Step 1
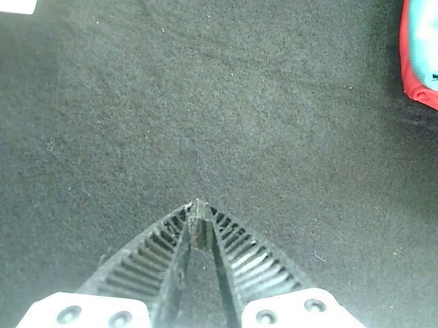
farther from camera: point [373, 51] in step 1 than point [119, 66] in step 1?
Yes
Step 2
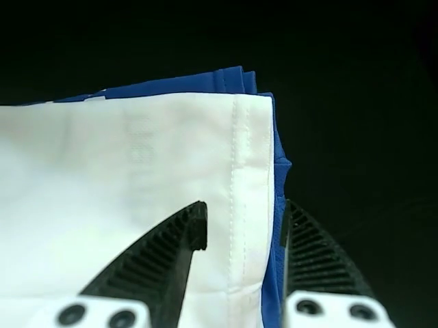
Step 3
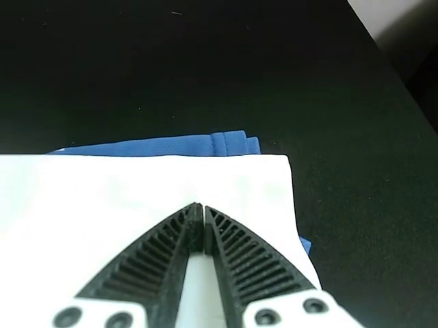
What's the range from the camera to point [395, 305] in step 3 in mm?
Estimated at 201 mm.
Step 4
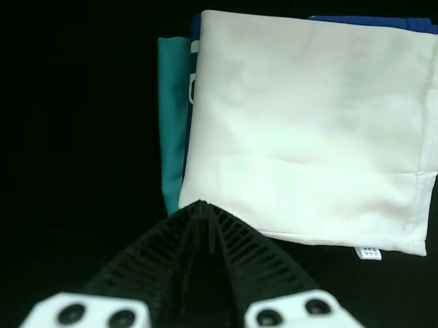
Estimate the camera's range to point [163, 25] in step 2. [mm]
It's about 259 mm away.
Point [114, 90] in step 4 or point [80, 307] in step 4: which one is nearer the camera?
Point [80, 307] in step 4, it seems.
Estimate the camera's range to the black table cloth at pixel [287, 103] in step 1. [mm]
The camera is 173 mm from the black table cloth at pixel [287, 103] in step 1.
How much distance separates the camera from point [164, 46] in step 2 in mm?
Roughly 255 mm.
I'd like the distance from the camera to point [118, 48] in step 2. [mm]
Around 248 mm.
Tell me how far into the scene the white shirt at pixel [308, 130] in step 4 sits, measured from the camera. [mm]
Roughly 224 mm.
